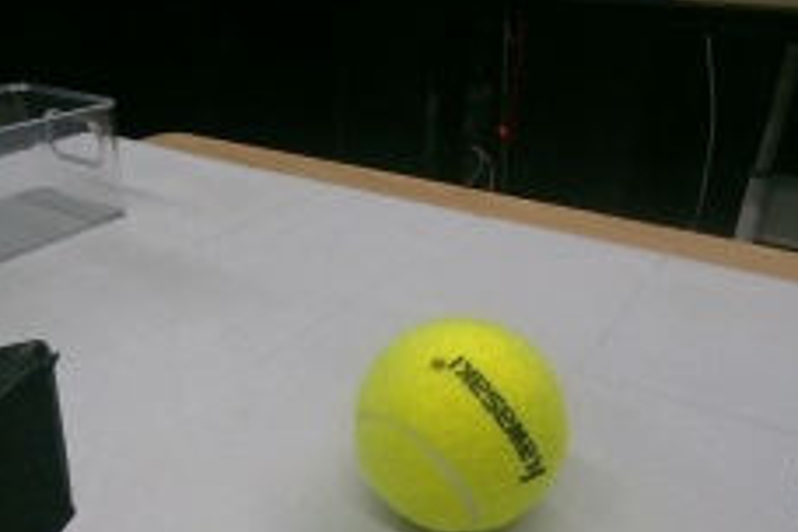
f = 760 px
A gripper closing on the tennis ball located at <460, 414> needs an opening of about 0.06 m.
